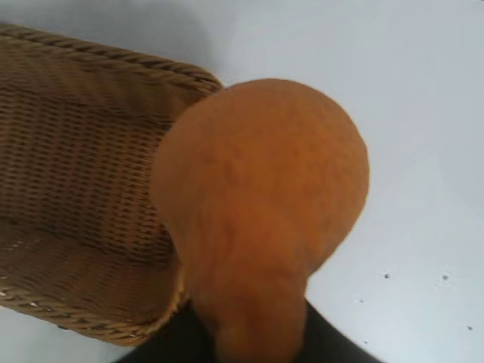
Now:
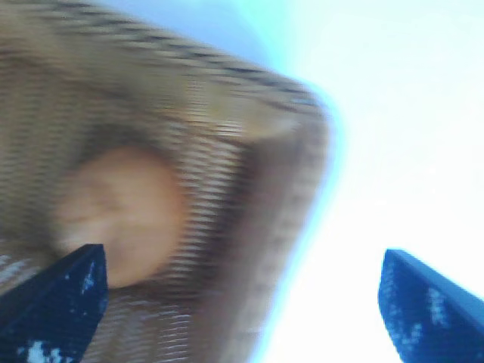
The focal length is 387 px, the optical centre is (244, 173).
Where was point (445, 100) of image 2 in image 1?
out of view
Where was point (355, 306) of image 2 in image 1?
out of view
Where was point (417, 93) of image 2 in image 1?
out of view
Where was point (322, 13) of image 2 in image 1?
out of view
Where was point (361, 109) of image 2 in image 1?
out of view
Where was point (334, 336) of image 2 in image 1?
out of view
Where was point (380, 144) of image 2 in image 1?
out of view
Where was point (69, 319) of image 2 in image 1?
on the gripper
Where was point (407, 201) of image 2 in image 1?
out of view
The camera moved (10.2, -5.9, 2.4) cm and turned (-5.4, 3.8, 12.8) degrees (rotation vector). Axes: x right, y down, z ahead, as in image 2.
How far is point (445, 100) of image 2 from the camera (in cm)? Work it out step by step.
In image 1: out of view, so can't triangulate
Depth by eye ≈ 34.5 cm
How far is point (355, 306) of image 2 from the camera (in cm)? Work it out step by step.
In image 1: out of view, so can't triangulate
Depth by eye ≈ 34.8 cm
